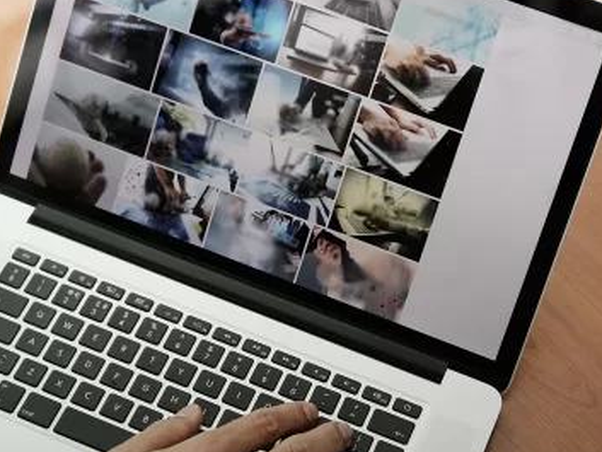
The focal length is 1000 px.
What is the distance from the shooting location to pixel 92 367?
78cm

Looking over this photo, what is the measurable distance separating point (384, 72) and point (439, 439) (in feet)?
0.92

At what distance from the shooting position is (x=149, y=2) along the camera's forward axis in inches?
30.2

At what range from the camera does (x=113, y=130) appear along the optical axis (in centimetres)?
79

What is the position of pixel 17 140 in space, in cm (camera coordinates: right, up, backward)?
(-23, 7, -82)

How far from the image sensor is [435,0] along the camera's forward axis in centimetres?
72

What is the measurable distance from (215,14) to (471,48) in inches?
7.7

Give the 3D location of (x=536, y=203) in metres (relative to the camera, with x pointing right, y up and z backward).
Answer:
(0.17, 0.02, -0.73)

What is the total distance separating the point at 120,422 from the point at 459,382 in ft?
0.86

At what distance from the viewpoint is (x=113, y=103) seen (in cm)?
79

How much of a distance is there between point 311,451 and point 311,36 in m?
0.31

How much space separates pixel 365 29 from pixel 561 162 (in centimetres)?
17

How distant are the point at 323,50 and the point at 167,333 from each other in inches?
9.8

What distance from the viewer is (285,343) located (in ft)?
2.58

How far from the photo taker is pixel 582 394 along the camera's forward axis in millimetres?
786

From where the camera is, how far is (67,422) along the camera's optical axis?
0.77m

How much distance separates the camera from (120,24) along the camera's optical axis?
0.78 m

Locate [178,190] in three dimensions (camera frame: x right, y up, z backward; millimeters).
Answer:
(-97, 29, -795)
